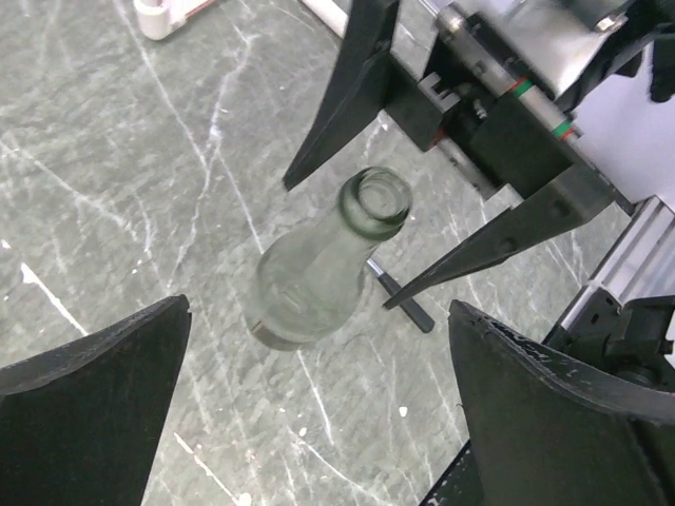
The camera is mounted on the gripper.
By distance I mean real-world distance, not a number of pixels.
The point at (7, 334) from the point at (287, 123), distance?
35.2 cm
How far does the point at (287, 123) lie from the point of view of this shot?
53.4 cm
The point at (584, 387) — depth?
7.9 cm
How far into the scene is the point at (184, 323), counting from the camera?
14.7 cm
